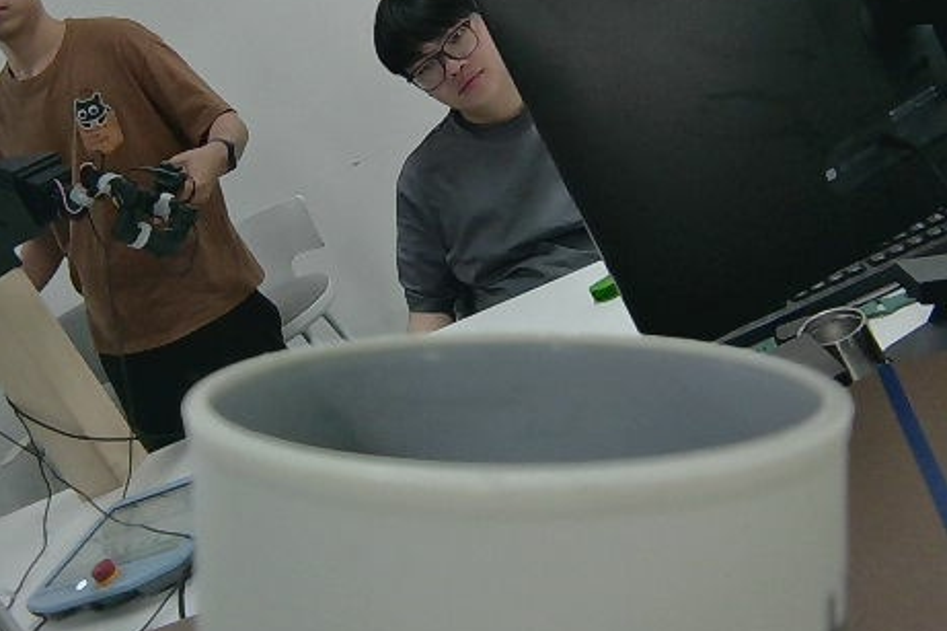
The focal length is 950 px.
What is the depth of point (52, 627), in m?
1.202
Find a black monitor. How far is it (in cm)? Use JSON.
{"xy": [748, 107], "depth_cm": 67.8}
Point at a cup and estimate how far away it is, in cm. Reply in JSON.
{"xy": [461, 512], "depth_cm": 10.4}
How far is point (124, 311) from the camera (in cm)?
191.3
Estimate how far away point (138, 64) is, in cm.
193.2
